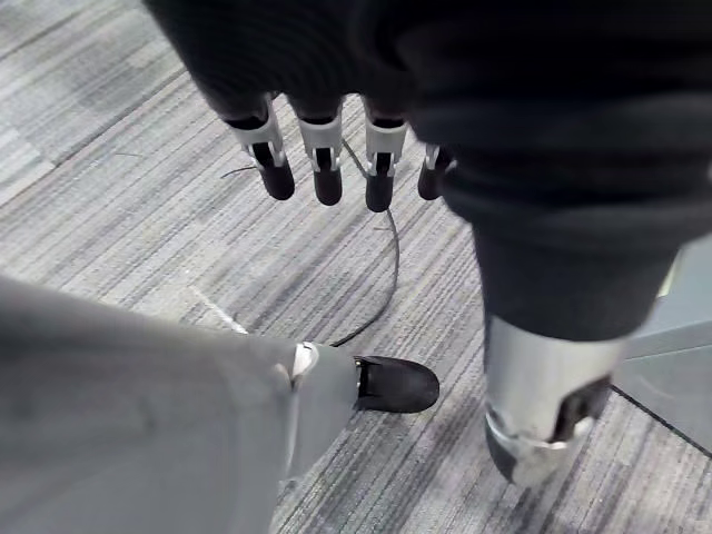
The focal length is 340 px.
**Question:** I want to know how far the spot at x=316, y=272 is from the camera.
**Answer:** Approx. 514 mm.

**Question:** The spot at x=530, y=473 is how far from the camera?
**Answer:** Approx. 143 mm.

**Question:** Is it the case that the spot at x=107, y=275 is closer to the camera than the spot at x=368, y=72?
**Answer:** No.

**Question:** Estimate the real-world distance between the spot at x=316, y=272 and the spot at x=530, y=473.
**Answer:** Approx. 408 mm.

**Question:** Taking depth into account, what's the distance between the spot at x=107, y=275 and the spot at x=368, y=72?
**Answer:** Approx. 566 mm.

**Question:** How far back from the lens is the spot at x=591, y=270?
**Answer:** Approx. 74 mm.

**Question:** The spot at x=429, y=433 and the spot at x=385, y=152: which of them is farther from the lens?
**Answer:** The spot at x=429, y=433.

